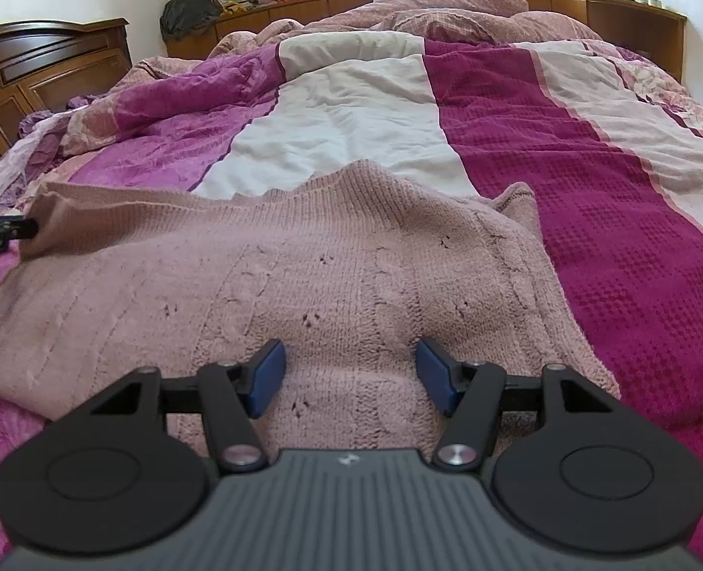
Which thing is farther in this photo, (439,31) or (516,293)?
(439,31)

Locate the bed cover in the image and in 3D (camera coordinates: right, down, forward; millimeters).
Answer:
(543, 153), at (173, -116, 283)

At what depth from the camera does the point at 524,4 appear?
2.556ft

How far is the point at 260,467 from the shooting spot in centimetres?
5.7

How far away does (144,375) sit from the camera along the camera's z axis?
3.18 inches

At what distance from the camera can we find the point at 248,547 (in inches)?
1.52

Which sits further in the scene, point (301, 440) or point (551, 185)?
point (551, 185)

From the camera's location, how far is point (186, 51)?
1949mm

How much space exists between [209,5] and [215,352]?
2694 millimetres

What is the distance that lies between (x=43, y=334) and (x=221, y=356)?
0.534ft

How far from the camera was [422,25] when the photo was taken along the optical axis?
60.9 cm

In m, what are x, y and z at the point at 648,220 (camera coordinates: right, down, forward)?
(0.227, -0.045, 0.210)

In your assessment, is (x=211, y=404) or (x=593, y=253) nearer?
(x=211, y=404)

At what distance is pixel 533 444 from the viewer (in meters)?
0.056

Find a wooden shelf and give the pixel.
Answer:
(632, 20)

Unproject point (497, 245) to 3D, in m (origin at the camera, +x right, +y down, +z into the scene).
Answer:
(0.077, -0.020, 0.182)

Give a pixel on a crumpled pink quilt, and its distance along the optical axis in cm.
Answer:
[444, 10], 59.8 cm

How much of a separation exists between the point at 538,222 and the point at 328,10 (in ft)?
7.556

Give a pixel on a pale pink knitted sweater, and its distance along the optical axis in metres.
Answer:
(325, 272), 0.194 metres

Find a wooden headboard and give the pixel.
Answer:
(23, 74)

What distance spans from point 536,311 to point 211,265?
0.570 feet

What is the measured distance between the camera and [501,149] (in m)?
0.320
